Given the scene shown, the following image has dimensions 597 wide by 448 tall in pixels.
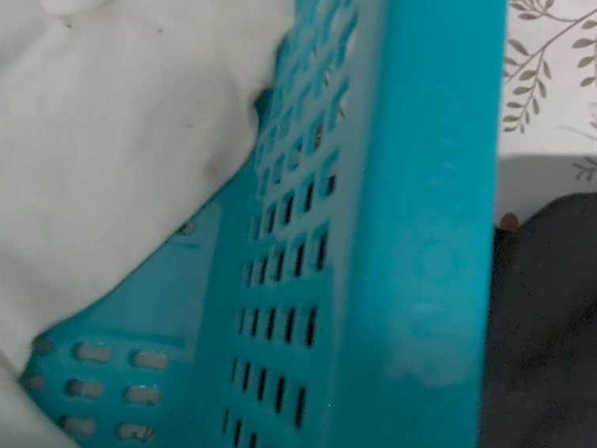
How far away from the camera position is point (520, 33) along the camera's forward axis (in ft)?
0.596

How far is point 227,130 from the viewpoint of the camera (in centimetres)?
16.1

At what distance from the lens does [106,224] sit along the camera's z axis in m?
0.160

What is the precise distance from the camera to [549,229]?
0.164m

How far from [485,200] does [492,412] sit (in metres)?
0.111

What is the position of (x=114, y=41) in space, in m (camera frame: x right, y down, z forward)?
(-0.052, -0.050, 0.165)

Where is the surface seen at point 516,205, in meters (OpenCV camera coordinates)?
(0.074, -0.006, 0.171)

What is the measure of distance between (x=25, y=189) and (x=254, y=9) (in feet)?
0.260

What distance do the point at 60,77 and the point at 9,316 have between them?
0.064 m

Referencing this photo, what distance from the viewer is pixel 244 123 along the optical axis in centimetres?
16.1

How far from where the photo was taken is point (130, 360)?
0.524 ft

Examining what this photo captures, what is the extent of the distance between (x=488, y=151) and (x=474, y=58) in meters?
0.012

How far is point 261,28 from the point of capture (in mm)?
154

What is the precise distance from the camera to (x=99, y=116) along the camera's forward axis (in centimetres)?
16.3

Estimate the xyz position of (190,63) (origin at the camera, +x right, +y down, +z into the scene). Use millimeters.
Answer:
(-31, -45, 163)

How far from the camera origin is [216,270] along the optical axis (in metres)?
0.162
